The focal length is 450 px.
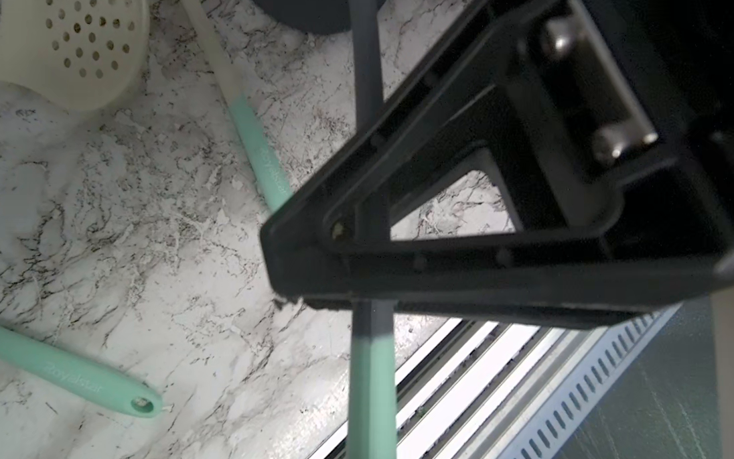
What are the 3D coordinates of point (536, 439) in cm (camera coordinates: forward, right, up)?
(38.8, 14.7, -17.1)

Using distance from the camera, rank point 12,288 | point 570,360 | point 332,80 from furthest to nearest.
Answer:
point 570,360, point 332,80, point 12,288

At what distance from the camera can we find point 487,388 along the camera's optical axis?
37.8 centimetres

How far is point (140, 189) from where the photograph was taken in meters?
0.298

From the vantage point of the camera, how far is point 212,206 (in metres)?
0.312

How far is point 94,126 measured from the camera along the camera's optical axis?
0.956 feet

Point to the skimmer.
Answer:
(365,37)

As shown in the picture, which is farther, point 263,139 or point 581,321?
point 263,139

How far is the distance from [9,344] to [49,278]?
41mm

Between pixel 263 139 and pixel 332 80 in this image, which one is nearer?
pixel 263 139

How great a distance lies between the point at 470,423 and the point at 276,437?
158 millimetres

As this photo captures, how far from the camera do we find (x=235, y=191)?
318 mm

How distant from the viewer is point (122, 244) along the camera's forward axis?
0.292 meters

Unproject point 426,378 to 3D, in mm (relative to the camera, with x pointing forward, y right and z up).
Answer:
(359, 48, -113)

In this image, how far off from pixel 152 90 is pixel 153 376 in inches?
7.05

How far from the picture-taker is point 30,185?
0.277 metres

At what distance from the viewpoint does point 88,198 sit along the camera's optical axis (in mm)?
287

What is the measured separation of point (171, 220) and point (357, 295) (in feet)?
0.810
